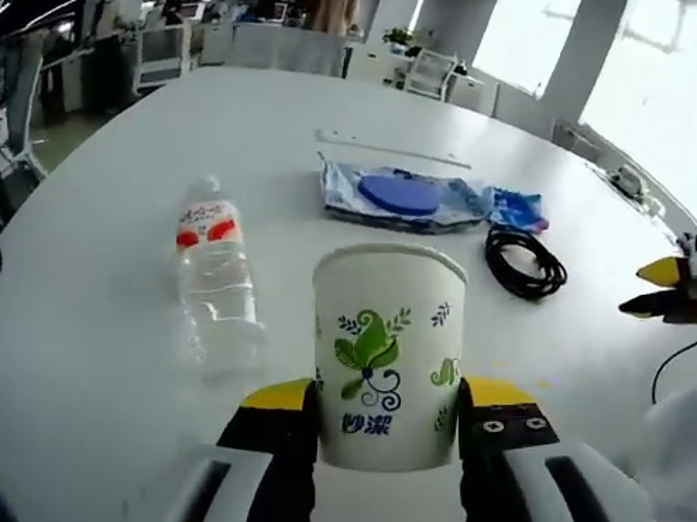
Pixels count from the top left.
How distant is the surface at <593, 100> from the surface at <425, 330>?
307.8 cm
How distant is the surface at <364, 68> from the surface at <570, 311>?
312.5 cm
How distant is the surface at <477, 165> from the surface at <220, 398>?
57.5 cm
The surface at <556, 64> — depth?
201.4 cm
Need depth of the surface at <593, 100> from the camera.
171.6 cm
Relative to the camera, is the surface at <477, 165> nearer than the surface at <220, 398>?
no
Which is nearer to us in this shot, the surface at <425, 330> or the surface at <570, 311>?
the surface at <425, 330>
